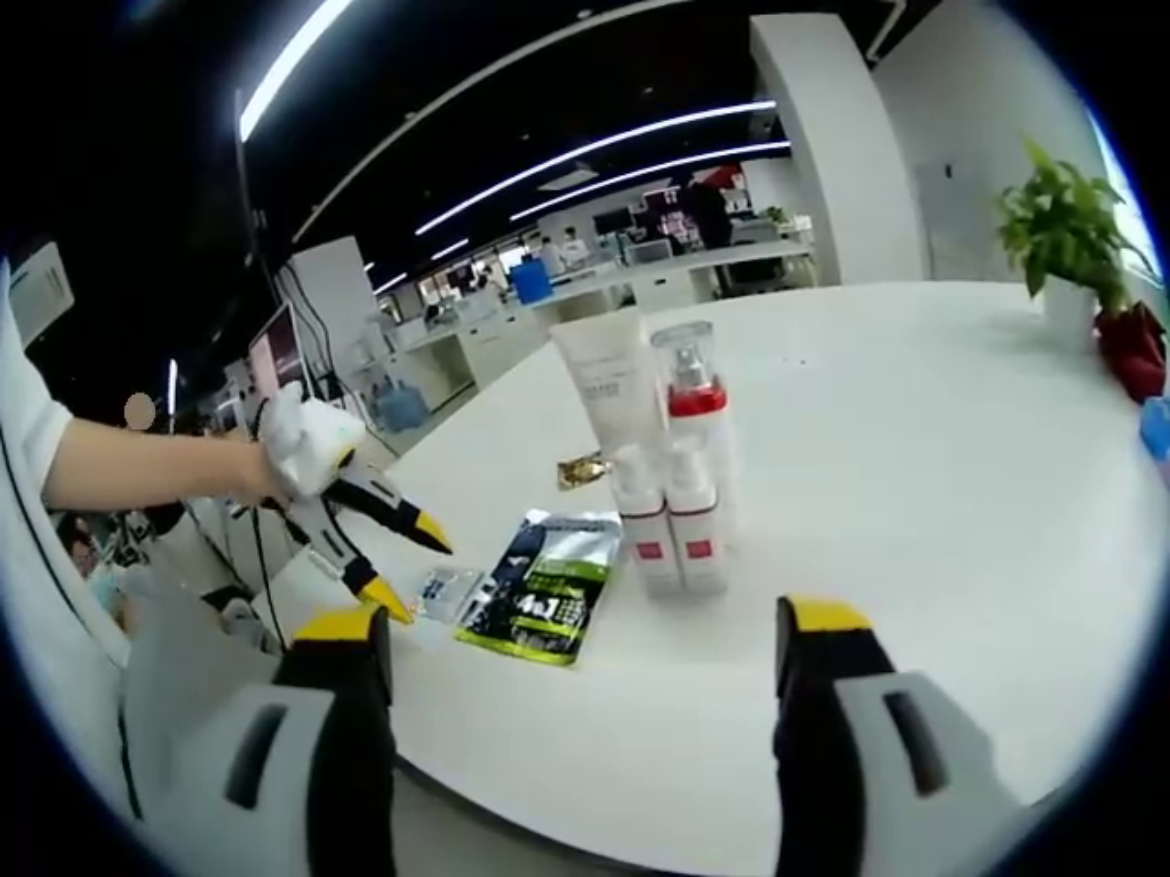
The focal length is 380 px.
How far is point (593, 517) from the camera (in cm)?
35.4
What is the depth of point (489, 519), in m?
0.408
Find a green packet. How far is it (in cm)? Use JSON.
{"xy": [531, 611], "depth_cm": 26.9}
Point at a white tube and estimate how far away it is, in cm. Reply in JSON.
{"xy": [604, 348], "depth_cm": 22.7}
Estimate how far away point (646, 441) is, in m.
0.246
